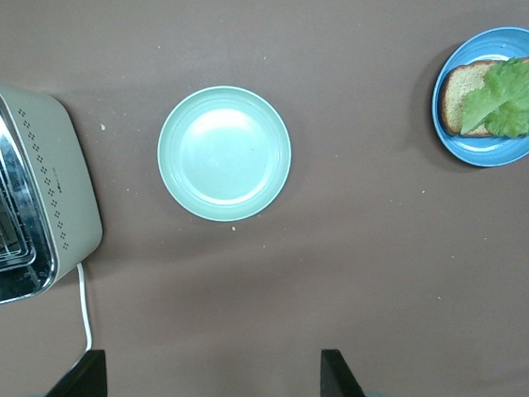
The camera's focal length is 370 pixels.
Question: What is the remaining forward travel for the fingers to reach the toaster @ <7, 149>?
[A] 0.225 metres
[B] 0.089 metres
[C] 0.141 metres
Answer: A

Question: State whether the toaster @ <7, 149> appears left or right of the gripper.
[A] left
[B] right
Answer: A

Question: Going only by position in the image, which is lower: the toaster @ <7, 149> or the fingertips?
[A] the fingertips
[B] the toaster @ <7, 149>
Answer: A

